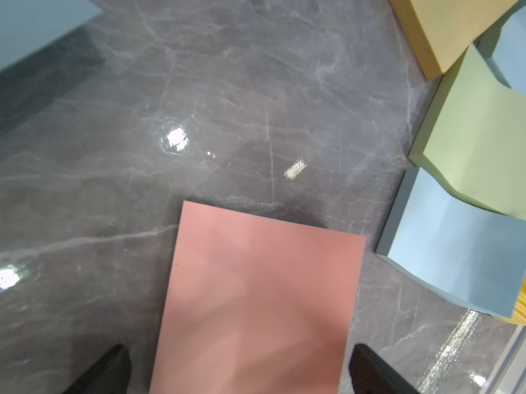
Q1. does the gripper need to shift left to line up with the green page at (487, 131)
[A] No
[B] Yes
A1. A

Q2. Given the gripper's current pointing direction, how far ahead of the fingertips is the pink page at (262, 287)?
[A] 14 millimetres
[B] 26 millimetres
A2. A

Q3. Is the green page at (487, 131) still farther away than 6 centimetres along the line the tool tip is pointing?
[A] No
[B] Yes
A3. B

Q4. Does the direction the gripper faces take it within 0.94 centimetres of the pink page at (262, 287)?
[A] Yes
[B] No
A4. B

